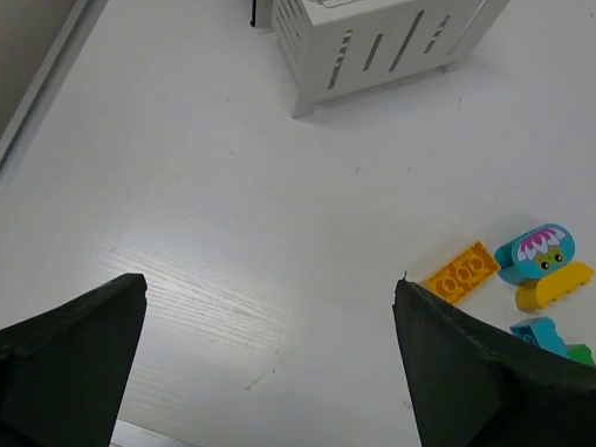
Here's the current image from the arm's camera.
Along the camera's viewing axis, how much farther is point x=484, y=132 than point x=111, y=259?
Answer: 7.7 cm
what depth is the orange brick seen at x=461, y=273 at
Answer: 40.4 cm
Is the separation between point x=73, y=286 and the camera under 20 cm?
Answer: Nope
What is the direct line distance between point x=521, y=54 and the orange brick seen at x=461, y=273?
Answer: 26.0 cm
I need to know if point x=438, y=186 is closer than 88 cm to the camera.
Answer: Yep
From where this photo was taken, how far away is point x=521, y=54?
Answer: 49.8 cm
